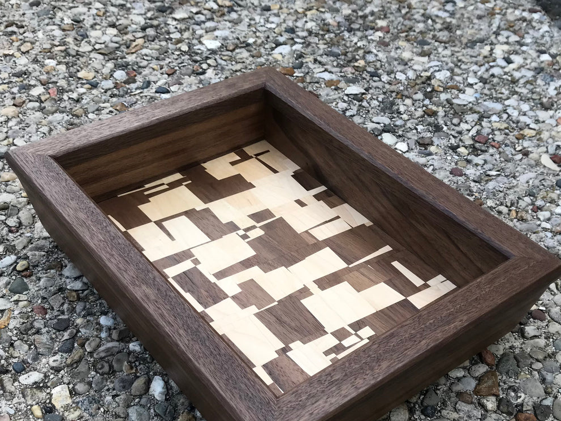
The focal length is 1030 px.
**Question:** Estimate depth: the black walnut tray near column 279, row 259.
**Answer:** 28.2 inches

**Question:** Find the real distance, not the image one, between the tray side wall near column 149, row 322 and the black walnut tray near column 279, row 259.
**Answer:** 5.4 inches

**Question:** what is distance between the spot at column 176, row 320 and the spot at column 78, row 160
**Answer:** 6.9 inches

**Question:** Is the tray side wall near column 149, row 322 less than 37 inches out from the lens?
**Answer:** yes

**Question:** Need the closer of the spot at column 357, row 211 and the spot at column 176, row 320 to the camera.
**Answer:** the spot at column 176, row 320

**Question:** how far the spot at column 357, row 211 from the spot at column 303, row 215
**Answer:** 1.5 inches

